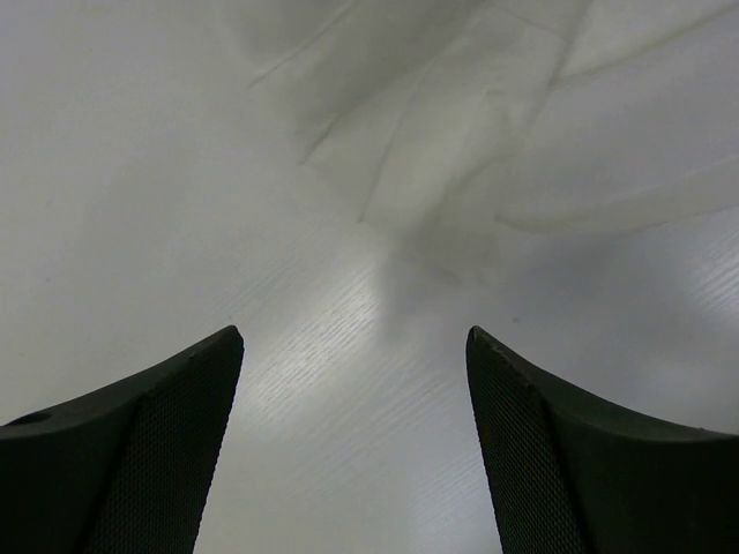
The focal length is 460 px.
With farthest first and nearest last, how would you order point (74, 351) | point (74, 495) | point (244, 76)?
point (74, 351) → point (244, 76) → point (74, 495)

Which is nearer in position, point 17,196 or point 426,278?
point 426,278

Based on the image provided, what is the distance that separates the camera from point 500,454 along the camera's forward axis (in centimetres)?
10.9

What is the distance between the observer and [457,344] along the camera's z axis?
0.979 feet

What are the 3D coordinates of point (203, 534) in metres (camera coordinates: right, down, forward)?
(-0.125, 0.191, 0.338)

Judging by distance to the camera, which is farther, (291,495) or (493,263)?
(291,495)

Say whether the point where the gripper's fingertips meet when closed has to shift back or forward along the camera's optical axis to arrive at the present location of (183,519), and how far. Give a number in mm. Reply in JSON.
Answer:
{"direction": "back", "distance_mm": 47}

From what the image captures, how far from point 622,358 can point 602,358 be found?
0.012 metres

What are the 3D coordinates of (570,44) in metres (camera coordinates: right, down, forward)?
(0.124, -0.146, 0.277)

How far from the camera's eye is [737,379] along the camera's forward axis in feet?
0.893

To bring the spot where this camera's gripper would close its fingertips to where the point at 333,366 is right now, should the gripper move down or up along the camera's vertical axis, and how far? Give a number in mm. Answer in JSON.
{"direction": "down", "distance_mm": 42}

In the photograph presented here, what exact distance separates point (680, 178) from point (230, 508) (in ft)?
1.234

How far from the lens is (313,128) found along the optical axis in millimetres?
306

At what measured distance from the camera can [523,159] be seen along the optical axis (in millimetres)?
286

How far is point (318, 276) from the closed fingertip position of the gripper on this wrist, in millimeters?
165

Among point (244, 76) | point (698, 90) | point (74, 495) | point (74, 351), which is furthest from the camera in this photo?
point (74, 351)

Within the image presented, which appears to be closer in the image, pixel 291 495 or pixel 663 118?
pixel 663 118

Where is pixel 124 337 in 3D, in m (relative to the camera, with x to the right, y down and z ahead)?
(-0.185, 0.042, 0.340)

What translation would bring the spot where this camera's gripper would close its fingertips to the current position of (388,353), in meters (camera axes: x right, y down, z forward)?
(0.019, 0.032, 0.157)

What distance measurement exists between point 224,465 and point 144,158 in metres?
0.233

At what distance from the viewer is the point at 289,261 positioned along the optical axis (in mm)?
314

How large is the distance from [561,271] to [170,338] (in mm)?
277

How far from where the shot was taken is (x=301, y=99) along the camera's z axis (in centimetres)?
30.7

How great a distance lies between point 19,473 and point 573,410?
0.083m

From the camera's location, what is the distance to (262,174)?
31.4 centimetres

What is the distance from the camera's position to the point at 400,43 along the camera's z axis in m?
0.294

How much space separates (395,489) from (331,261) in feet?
0.535
